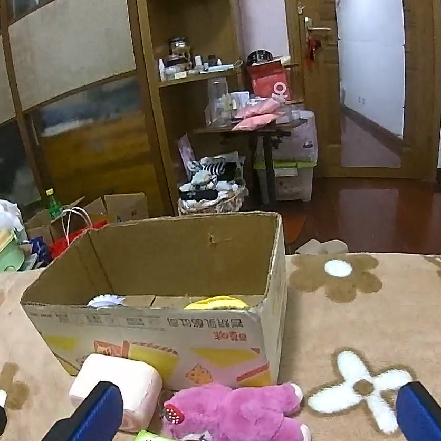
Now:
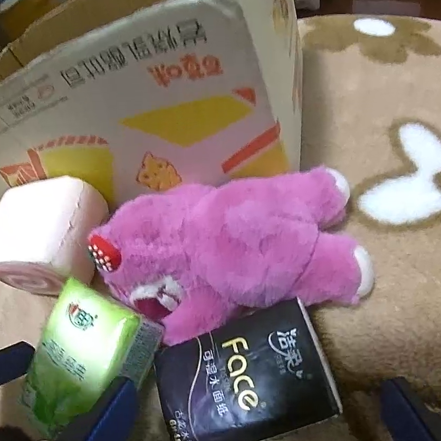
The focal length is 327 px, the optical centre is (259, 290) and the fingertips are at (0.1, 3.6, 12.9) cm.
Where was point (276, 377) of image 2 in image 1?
out of view
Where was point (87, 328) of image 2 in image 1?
out of view
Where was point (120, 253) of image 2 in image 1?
[184, 415]
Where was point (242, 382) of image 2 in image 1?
out of view
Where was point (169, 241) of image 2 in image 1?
[210, 415]
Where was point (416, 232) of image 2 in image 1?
[338, 417]
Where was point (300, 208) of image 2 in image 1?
[276, 404]
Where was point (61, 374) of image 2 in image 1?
out of view
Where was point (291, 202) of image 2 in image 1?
[271, 402]
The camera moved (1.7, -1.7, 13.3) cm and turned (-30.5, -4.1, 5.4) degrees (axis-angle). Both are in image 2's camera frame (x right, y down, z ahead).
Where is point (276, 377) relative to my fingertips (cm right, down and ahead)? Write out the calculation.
Match in image 1: out of view, so can't triangulate
Depth by eye: about 10.9 cm
Right of the camera = (x - centre x) * depth / focal length = (276 - 259) * 10.9 / 327 = 0.6 cm
Down from the camera = (y - centre y) * depth / focal length = (377 - 290) * 10.9 / 327 = 2.9 cm
From the fingertips = (right, down, depth) - fingertips = (0.6, 2.9, 10.9) - (0.1, 3.6, 12.9) = (0.5, -0.7, -2.0) cm
Between the fingers? maybe
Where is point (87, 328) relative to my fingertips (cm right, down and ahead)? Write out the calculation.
Match in image 1: out of view, so can't triangulate
Depth by eye: about 12.1 cm
Right of the camera: about -7.1 cm
Down from the camera: about 1.6 cm
From the fingertips = (right, down, depth) - fingertips = (-7.1, 1.6, 12.1) - (0.1, 3.6, 12.9) = (-7.2, -2.0, -0.8) cm
Between the fingers? no
